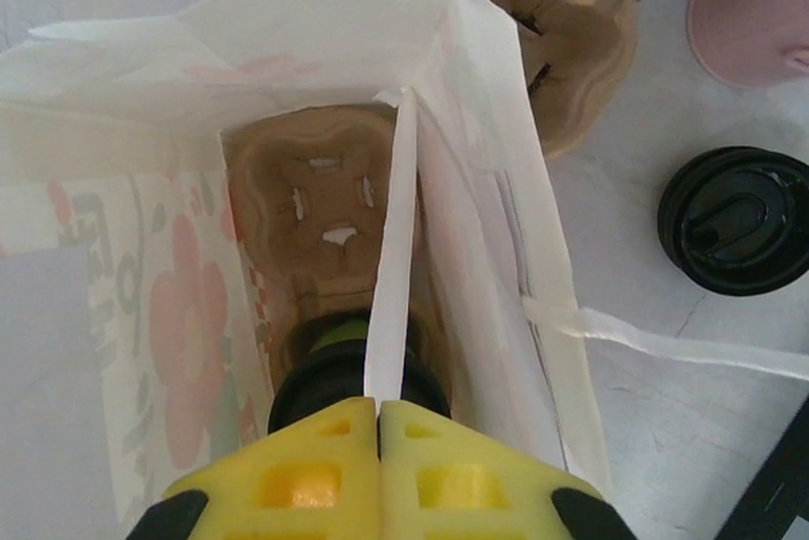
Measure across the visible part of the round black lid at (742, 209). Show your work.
Real size ≈ 9.3 cm
Opposite edges: (742, 146), (742, 296)
Size in the image = 296 - 146 = 150 px
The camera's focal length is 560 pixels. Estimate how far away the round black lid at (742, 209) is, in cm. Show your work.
Depth = focal length * real size / size in the image = 560 * 9.3 / 150 = 34.7 cm
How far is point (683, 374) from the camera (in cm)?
38.6
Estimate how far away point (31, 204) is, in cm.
14.3
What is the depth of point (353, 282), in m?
0.33
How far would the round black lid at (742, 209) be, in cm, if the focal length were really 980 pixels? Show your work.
Depth = focal length * real size / size in the image = 980 * 9.3 / 150 = 60.8 cm
